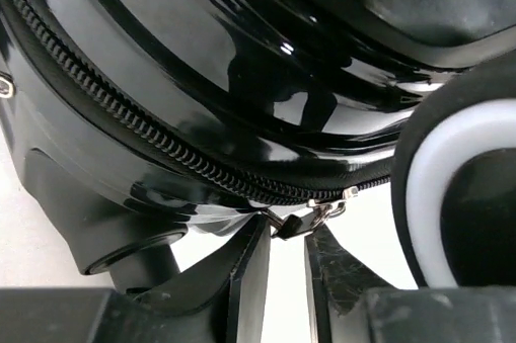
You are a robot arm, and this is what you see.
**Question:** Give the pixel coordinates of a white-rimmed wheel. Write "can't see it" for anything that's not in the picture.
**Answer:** (x=510, y=192)

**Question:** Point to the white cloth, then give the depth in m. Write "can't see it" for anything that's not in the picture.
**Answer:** can't see it

